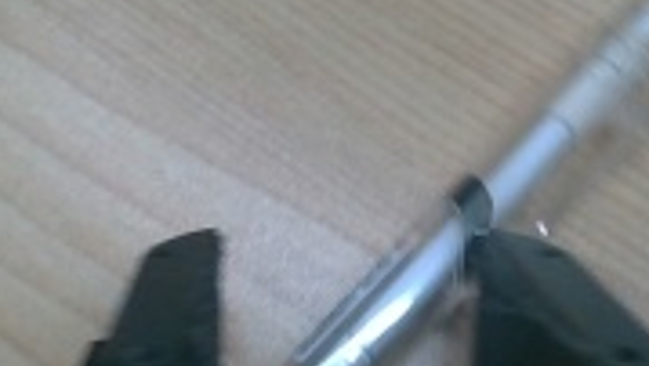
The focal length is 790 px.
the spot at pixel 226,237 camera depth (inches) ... 4.7
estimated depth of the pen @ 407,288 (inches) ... 3.8
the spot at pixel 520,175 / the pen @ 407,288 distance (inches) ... 1.4
